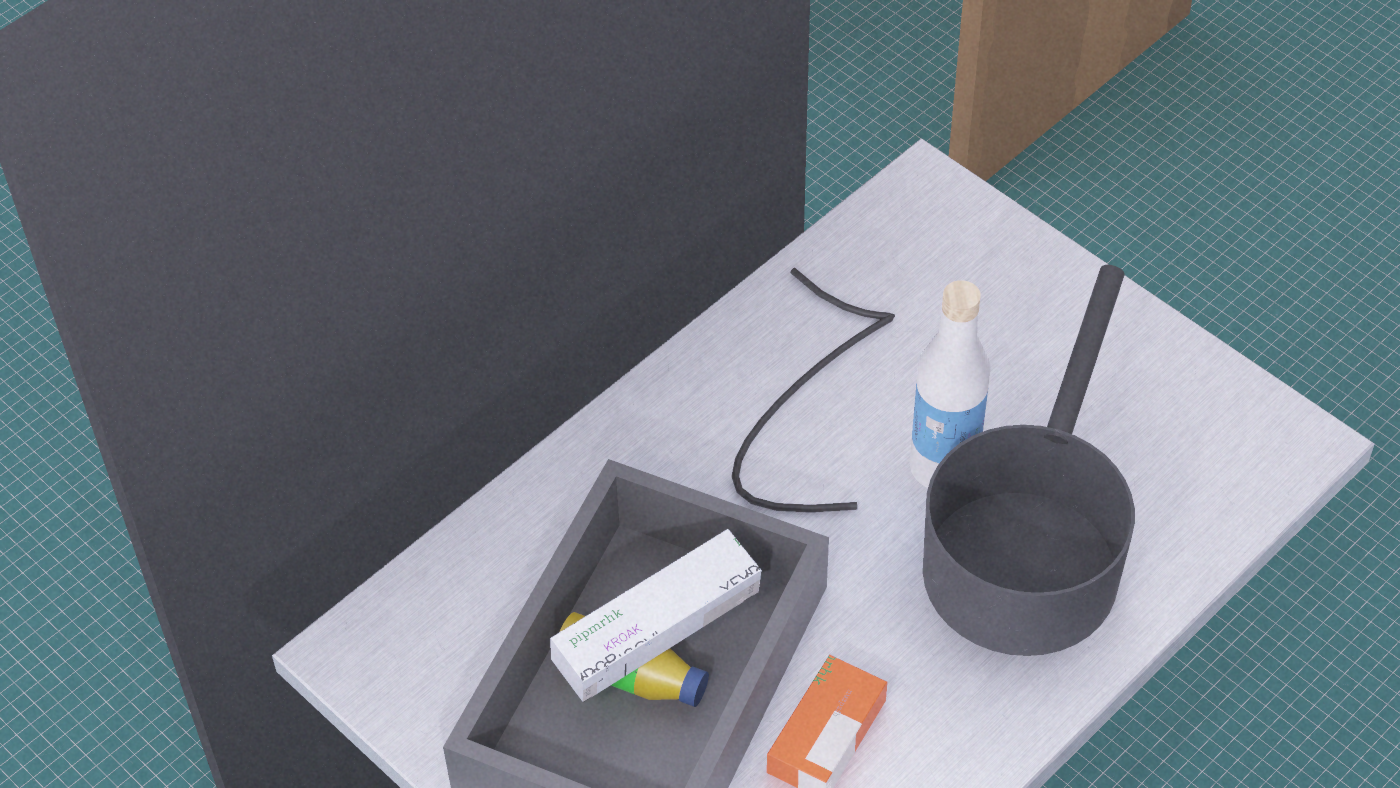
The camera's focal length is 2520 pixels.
Report the depth value at the box at [827, 726].
Answer: about 2.0 meters
Report the depth value at the bottle at [949, 383].
Answer: about 2.1 meters
Report the depth value at the pot at [1032, 519].
Answer: about 2.2 meters
Report the depth value at the spot at [1054, 566].
Answer: about 2.1 meters
Report the depth value at the spot at [680, 207].
Answer: about 2.5 meters
Report the depth value at the spot at [834, 676].
Answer: about 2.0 meters
Guess how far the spot at [619, 552] is from the lens.
Answer: about 2.1 meters
